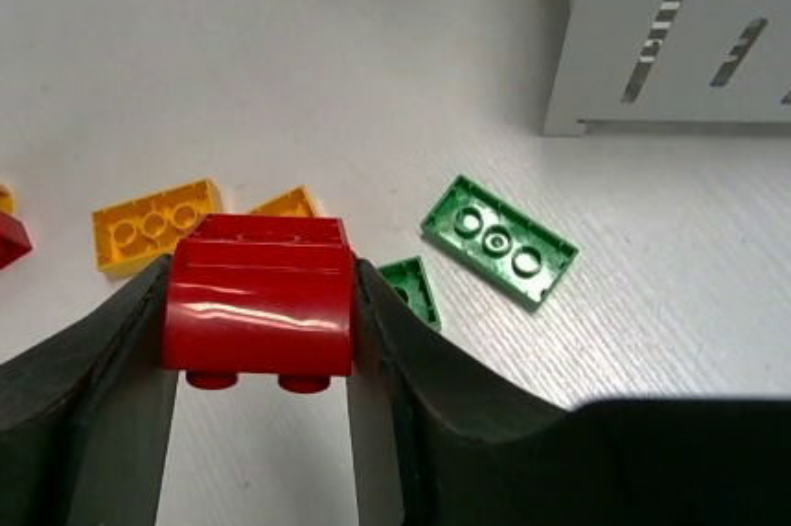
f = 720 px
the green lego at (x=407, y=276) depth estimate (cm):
32.9
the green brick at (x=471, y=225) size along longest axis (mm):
64
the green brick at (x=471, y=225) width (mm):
35
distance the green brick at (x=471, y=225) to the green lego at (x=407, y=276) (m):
0.040
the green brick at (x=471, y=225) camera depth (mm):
338
